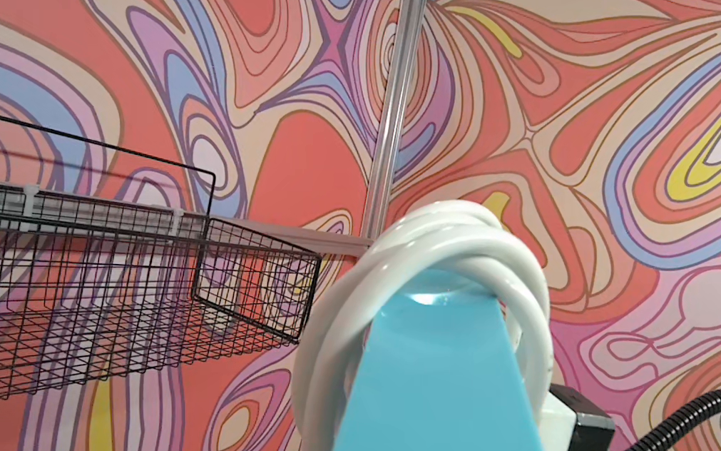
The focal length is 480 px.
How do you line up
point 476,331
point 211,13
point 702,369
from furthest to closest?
1. point 702,369
2. point 211,13
3. point 476,331

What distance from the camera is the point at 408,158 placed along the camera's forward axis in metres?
0.919

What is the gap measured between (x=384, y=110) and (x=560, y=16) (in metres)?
0.338

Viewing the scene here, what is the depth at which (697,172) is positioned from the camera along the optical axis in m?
0.667

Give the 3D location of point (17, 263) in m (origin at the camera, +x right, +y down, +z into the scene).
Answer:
(-0.283, 0.034, 0.450)

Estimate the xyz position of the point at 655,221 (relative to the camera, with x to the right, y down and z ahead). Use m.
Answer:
(0.461, -0.006, 0.689)

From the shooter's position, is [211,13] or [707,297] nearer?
[211,13]

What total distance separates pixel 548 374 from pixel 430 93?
84.8 centimetres

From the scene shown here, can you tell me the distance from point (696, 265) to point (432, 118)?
502 millimetres

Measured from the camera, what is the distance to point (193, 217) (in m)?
0.537

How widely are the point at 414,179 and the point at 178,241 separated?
496 millimetres

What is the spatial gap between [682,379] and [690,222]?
0.225 meters

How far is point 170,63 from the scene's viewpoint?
0.556m

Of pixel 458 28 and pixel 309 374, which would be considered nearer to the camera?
pixel 309 374

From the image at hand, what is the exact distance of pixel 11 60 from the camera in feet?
1.431

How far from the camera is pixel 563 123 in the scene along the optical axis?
77.2 cm

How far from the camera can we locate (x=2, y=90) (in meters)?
0.432

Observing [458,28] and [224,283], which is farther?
[458,28]

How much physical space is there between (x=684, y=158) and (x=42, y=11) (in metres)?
0.786

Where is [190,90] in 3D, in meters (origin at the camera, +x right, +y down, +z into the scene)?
(-0.182, -0.137, 0.580)

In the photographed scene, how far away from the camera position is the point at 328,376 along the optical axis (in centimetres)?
10.0

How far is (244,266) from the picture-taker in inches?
26.25

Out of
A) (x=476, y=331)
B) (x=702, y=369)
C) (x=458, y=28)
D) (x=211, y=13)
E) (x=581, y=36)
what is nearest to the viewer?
(x=476, y=331)
